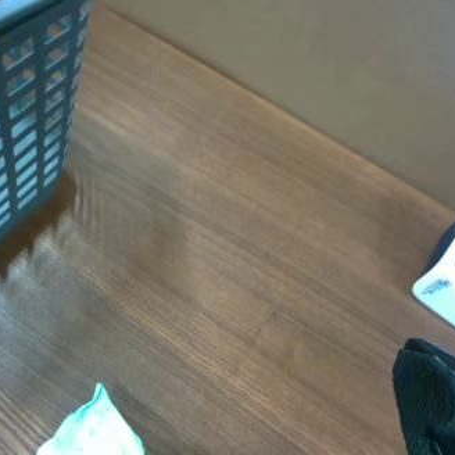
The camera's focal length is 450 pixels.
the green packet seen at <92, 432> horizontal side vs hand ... left
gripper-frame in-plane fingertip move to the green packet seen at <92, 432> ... 6.3 centimetres left and 24.4 centimetres down
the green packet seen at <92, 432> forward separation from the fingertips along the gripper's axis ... 16.8 centimetres
